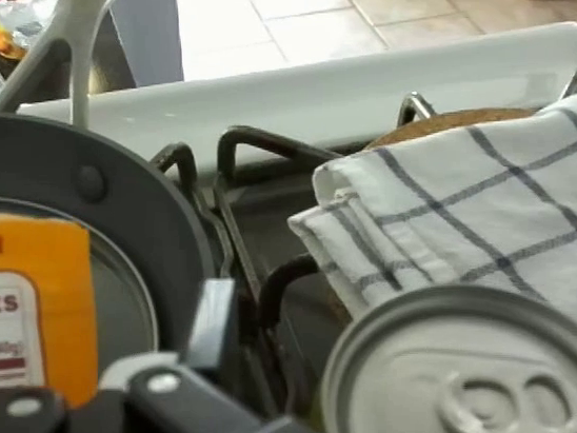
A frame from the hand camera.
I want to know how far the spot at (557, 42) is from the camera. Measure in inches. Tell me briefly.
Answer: The spot at (557, 42) sits about 19.4 inches away.
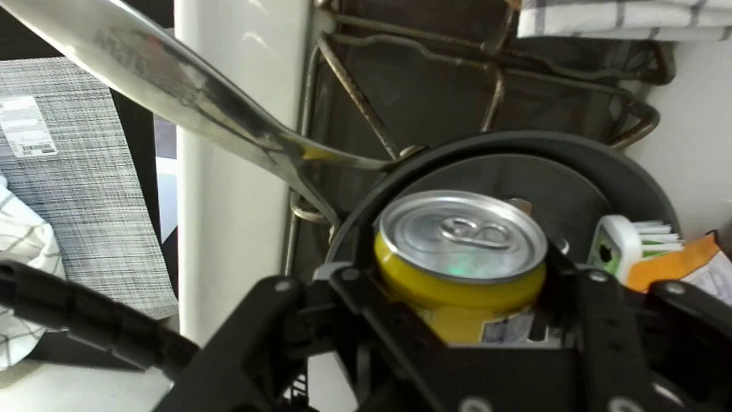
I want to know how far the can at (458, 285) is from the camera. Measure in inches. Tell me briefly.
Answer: The can at (458, 285) sits about 4.7 inches away.
